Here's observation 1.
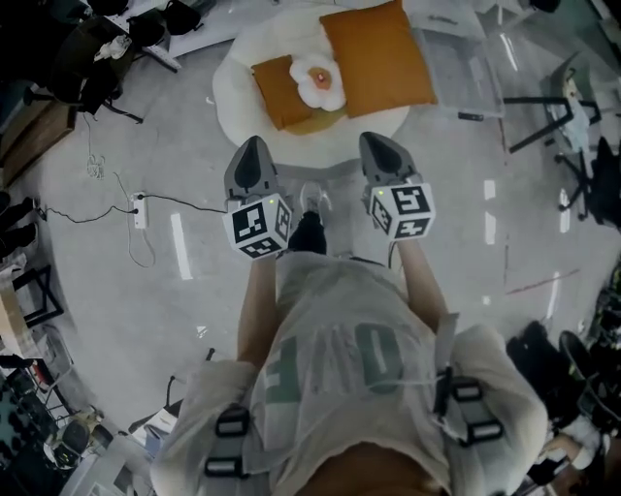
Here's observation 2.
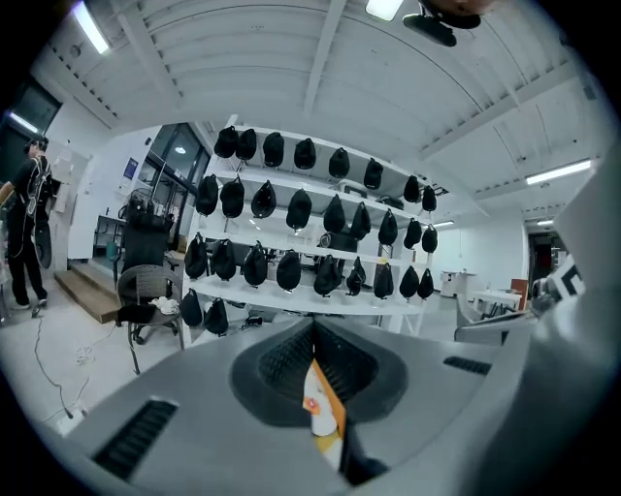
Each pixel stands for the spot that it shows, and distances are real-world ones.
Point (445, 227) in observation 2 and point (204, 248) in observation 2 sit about 6025 millimeters from each other.
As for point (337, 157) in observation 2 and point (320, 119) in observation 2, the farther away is point (320, 119) in observation 2.
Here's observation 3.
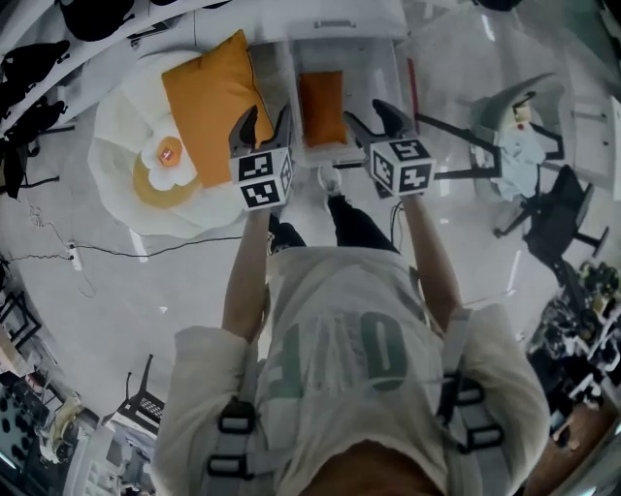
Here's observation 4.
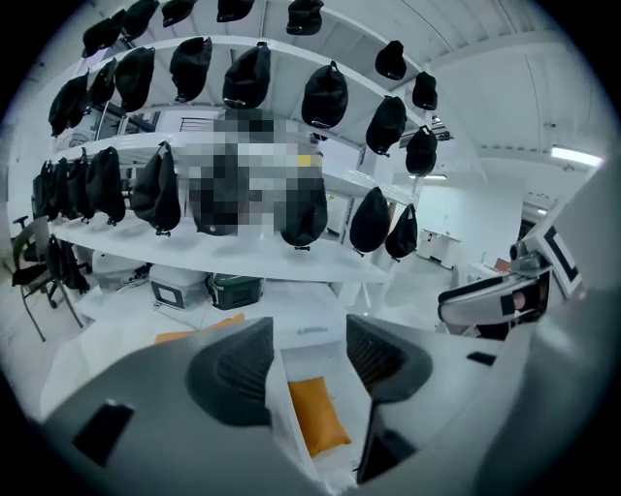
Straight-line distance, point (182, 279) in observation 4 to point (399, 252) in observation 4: 1131 millimeters.
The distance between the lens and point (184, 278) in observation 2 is 779 millimeters.
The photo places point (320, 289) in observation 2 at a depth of 895 millimeters.
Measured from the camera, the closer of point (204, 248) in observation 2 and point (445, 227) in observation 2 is point (204, 248) in observation 2.
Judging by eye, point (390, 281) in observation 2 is 1001 millimeters from the camera.
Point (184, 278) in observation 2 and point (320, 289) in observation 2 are 900 millimeters apart.
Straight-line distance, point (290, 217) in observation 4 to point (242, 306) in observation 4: 735 millimeters.
